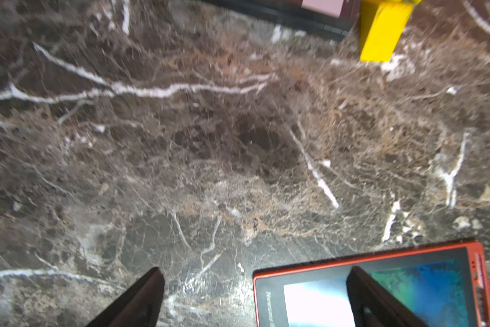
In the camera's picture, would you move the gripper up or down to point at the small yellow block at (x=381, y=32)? up
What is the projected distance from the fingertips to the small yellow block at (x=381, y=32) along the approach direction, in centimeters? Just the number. 14.1
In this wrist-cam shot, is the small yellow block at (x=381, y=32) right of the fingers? Yes
